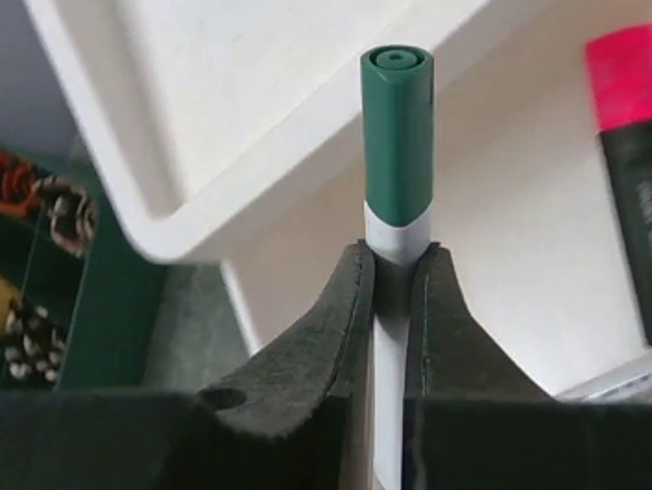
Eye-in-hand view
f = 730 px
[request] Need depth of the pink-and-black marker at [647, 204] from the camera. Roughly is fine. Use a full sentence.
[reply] The distance between the lens and the pink-and-black marker at [647, 204] is 22 cm.
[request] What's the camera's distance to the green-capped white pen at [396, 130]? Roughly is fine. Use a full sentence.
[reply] The green-capped white pen at [396, 130] sits 11 cm from the camera.
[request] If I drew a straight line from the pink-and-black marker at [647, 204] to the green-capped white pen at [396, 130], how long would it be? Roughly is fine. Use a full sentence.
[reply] As the crow flies, the pink-and-black marker at [647, 204] to the green-capped white pen at [396, 130] is 15 cm.
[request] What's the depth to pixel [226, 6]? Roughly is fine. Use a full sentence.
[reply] From where the picture was taken, pixel [226, 6] is about 26 cm away.
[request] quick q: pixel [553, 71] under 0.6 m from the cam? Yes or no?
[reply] yes
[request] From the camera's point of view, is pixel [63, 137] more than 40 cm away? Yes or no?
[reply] yes
